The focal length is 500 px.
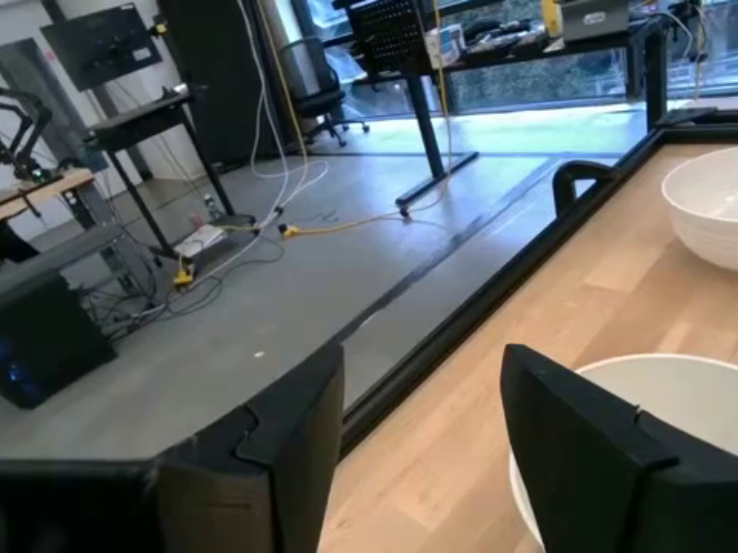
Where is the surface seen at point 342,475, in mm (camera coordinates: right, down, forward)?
(-20, 151, 374)

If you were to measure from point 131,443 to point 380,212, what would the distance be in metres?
1.922

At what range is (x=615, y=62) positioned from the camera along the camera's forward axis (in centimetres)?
330.6

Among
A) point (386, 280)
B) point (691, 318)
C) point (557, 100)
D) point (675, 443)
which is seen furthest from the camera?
point (557, 100)

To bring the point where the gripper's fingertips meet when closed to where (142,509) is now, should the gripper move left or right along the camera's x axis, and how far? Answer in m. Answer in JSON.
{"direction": "left", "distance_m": 0.029}

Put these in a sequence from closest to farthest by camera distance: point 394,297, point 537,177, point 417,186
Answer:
point 394,297 < point 537,177 < point 417,186

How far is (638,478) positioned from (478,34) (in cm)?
271.6

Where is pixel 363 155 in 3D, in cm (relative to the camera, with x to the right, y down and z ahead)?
(-4.5, -106.6, 440.8)

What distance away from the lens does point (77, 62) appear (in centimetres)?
234.8

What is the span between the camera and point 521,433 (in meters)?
0.092

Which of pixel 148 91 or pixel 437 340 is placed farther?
pixel 148 91

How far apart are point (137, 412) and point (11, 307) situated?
84.1 centimetres

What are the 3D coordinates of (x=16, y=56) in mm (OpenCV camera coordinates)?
(-1836, -1149, 2615)

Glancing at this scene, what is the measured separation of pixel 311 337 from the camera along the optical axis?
2261 millimetres

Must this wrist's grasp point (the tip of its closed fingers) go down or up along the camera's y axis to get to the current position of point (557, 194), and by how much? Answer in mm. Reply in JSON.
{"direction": "up", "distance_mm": 133}

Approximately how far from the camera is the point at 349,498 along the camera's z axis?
35.5 centimetres

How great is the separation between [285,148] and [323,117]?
537 millimetres

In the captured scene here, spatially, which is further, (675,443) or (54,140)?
(54,140)

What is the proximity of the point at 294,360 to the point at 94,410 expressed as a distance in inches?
39.63

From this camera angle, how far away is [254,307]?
267.3 centimetres

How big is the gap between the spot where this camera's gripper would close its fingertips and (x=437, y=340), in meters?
0.348

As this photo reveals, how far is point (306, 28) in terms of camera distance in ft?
13.620

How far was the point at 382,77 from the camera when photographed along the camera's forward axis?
2.611 m

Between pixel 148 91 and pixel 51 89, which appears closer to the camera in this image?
pixel 51 89

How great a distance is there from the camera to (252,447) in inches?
2.44

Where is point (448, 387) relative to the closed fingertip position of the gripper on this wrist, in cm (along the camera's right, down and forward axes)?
(5.4, 7.4, 30.9)

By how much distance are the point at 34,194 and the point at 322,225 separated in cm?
169.8
